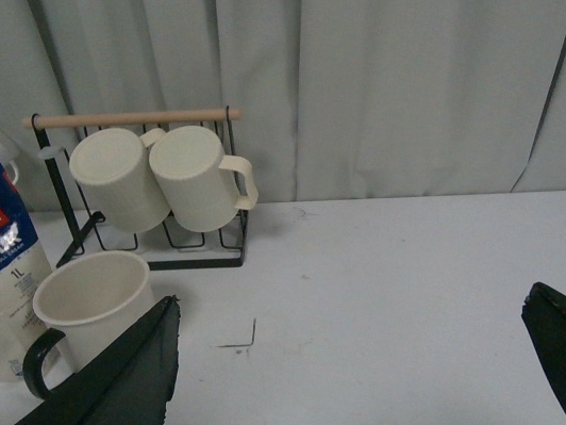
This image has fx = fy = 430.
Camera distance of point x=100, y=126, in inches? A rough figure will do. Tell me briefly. Point x=100, y=126 sits 19 in from the camera.
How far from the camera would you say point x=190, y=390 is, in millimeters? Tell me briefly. The estimated depth of point x=190, y=390 from the camera is 381 mm.
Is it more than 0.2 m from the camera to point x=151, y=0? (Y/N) Y
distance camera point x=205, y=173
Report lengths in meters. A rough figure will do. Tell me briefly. In camera coordinates, point x=205, y=173 has a depth of 0.43 m.
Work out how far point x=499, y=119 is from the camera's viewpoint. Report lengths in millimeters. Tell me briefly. The distance from the camera to point x=499, y=119 is 550 mm.
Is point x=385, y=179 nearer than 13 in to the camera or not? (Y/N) N
